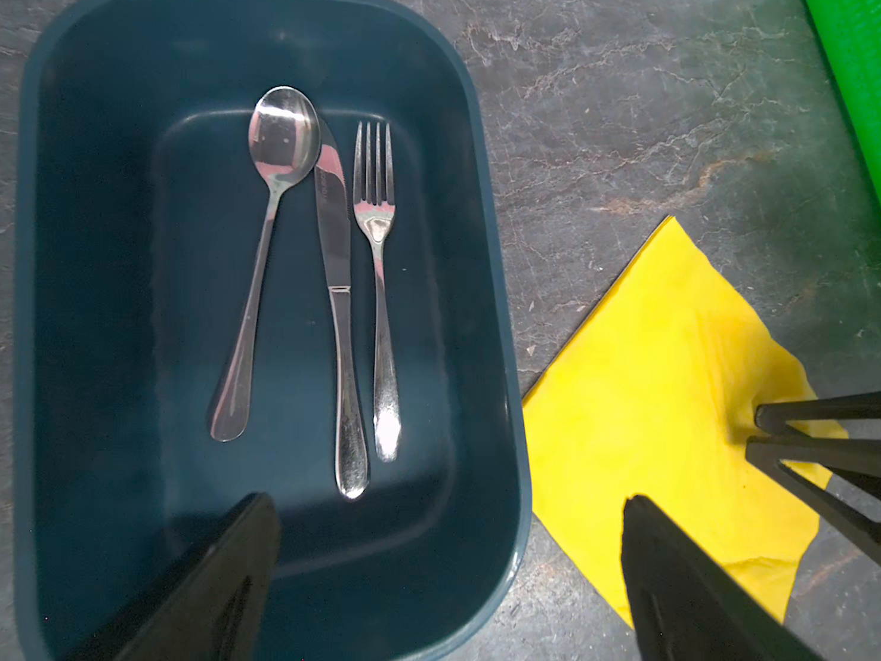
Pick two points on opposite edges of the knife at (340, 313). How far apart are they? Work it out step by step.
True size ≈ 18.5 cm
Opposite edges: (327, 126), (353, 498)
Size in pixels = √((353 - 327)² + (498 - 126)²) = 373 px
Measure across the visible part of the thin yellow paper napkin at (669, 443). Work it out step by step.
True size ≈ 20.7 cm
Opposite edges: (575, 334), (792, 585)
Size in pixels = √((792 - 575)² + (585 - 334)²) = 332 px
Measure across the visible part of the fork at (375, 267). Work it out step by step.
True size ≈ 16.2 cm
Opposite edges: (372, 142), (380, 458)
Size in pixels = √((380 - 372)² + (458 - 142)²) = 316 px
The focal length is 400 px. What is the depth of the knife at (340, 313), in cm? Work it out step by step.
Distance = focal length × true size / size in pixels = 400 × 18.5 / 373 = 19.8 cm
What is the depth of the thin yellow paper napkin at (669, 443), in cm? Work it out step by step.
Distance = focal length × true size / size in pixels = 400 × 20.7 / 332 = 24.9 cm
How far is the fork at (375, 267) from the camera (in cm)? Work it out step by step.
Distance = focal length × true size / size in pixels = 400 × 16.2 / 316 = 20.5 cm
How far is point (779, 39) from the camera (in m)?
0.33
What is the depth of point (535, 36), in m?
0.27
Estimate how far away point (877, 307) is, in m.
0.31
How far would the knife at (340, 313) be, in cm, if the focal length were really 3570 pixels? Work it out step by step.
Distance = focal length × true size / size in pixels = 3570 × 18.5 / 373 = 177.1 cm
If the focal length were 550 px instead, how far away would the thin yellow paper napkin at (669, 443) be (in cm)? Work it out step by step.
Distance = focal length × true size / size in pixels = 550 × 20.7 / 332 = 34.3 cm
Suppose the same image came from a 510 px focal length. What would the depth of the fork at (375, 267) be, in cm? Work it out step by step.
Distance = focal length × true size / size in pixels = 510 × 16.2 / 316 = 26.1 cm
